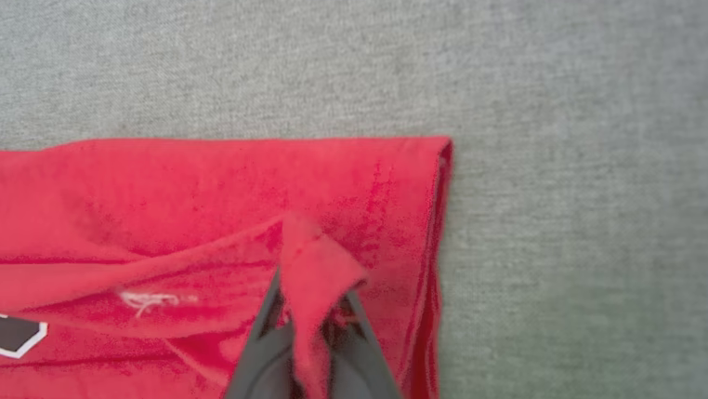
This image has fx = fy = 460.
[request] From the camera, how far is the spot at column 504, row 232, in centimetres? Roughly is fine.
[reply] 12
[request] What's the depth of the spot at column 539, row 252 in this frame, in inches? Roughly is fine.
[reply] 5
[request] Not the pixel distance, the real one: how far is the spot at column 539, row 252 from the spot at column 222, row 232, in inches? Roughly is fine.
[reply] 4
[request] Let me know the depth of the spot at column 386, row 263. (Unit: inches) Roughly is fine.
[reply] 5
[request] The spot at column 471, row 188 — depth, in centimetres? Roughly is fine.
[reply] 13
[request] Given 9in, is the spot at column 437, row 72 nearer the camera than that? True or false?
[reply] true
